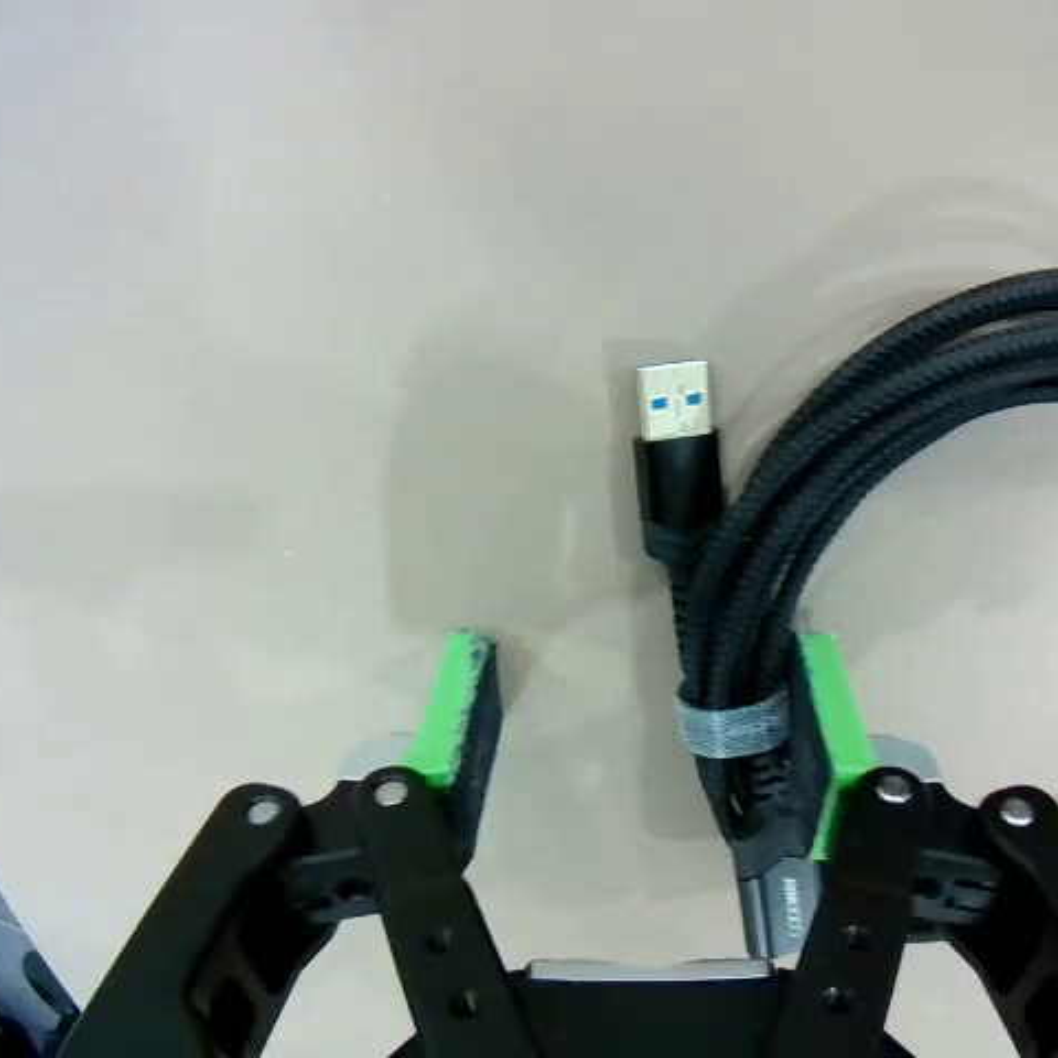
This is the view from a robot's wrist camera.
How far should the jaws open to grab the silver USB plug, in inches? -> roughly 0.5 inches
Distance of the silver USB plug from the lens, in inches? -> It's roughly 5.1 inches from the lens.
